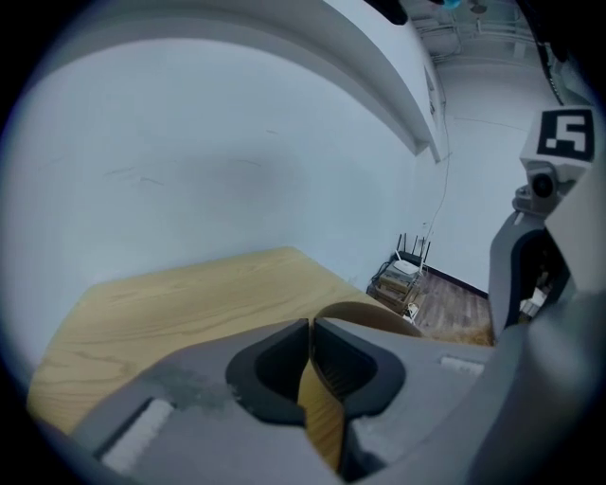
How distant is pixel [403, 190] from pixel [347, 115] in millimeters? 777
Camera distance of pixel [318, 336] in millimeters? 93
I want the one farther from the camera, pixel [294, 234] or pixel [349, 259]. pixel [349, 259]
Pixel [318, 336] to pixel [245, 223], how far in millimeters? 328
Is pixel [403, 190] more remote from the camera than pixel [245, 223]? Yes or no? yes
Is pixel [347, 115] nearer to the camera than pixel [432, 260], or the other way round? pixel [347, 115]
